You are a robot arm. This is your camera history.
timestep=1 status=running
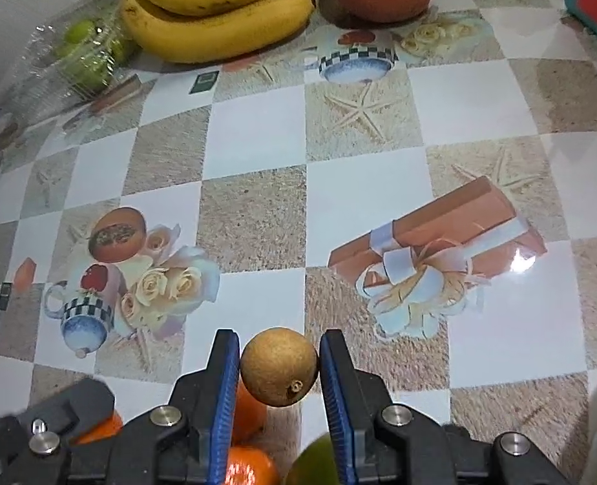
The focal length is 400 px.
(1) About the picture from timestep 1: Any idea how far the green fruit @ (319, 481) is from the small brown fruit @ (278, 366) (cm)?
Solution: Straight line: 5.5 cm.
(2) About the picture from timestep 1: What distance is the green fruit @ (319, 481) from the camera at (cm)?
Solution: Maybe 12.9 cm.
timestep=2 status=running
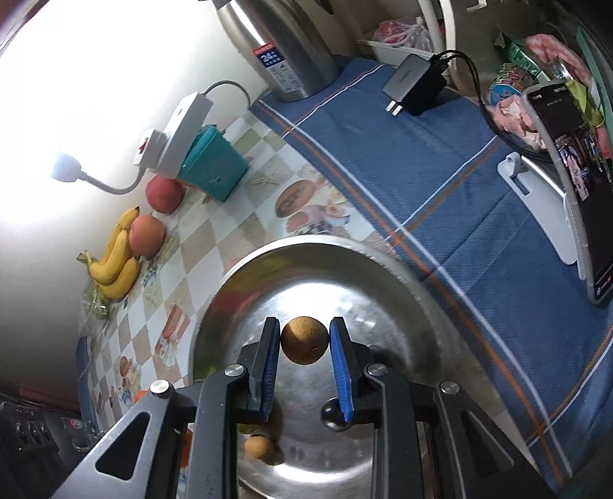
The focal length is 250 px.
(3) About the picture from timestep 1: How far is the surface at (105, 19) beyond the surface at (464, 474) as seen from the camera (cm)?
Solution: Approximately 24.1 cm.
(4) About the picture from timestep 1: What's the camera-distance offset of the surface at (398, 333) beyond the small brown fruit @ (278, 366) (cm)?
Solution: About 5.5 cm further away.
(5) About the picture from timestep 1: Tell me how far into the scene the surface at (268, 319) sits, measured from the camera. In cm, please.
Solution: Roughly 19.4 cm.
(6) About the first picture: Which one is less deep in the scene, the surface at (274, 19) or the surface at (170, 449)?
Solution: Closer: the surface at (170, 449)
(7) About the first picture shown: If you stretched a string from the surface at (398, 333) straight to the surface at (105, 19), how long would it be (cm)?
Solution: Best guess: 37.2 cm.
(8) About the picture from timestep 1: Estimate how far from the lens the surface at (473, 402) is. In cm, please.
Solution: Depth: 15.0 cm.
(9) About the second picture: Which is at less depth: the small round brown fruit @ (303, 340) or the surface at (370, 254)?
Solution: I'd say the small round brown fruit @ (303, 340).
